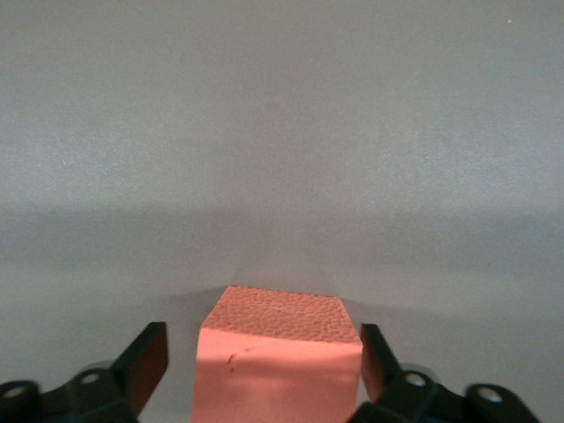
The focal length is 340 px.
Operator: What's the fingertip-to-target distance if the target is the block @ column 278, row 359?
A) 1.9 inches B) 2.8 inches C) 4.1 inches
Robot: A
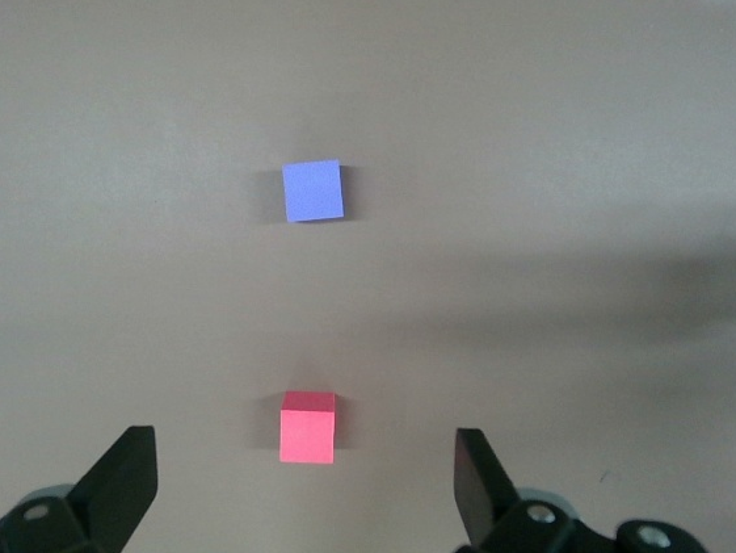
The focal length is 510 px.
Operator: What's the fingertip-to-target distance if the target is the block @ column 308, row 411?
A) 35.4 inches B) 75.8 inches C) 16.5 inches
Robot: C
